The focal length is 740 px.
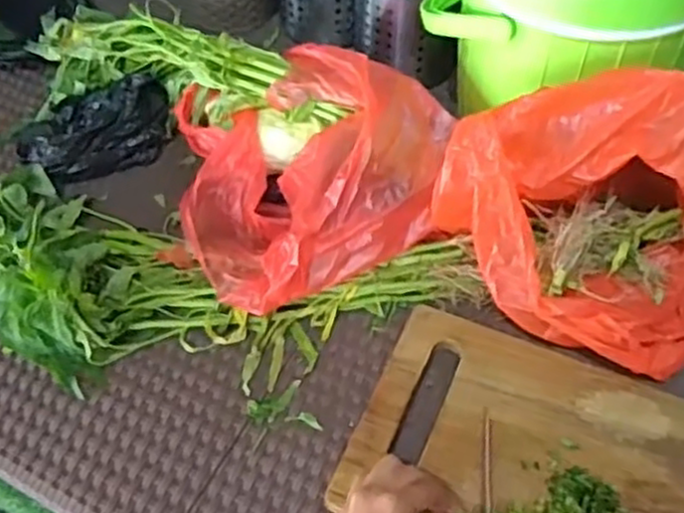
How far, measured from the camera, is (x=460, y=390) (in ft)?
2.030

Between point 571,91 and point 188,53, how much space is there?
41.7 centimetres

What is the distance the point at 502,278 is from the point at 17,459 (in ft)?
1.411

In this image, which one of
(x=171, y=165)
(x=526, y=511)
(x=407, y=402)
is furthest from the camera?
(x=171, y=165)

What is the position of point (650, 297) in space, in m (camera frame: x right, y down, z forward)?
(0.248, 0.033, 0.602)

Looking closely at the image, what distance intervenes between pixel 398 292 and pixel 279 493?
0.208m

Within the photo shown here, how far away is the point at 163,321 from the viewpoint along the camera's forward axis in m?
0.679

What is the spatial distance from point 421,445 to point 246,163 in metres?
0.314

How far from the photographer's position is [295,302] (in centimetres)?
66.7

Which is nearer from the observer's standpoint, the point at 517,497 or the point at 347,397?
the point at 517,497

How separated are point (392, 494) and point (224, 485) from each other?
15.6cm

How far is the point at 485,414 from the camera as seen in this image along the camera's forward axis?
60.5 centimetres

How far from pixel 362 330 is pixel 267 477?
15.7 centimetres

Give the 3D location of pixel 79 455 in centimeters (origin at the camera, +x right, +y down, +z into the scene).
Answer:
(-21.8, 16.5, 60.6)

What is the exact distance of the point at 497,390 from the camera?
61.5 centimetres

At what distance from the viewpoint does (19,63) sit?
35.46 inches

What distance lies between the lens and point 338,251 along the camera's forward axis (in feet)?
2.179

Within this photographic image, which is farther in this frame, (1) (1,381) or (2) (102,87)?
(2) (102,87)

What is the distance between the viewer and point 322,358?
65.8 cm

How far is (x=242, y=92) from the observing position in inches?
29.07

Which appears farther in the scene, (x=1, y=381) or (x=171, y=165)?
(x=171, y=165)

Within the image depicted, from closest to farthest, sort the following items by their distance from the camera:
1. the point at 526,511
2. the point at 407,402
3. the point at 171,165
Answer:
the point at 526,511, the point at 407,402, the point at 171,165

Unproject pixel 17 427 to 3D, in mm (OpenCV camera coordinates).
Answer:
(-277, 146, 622)
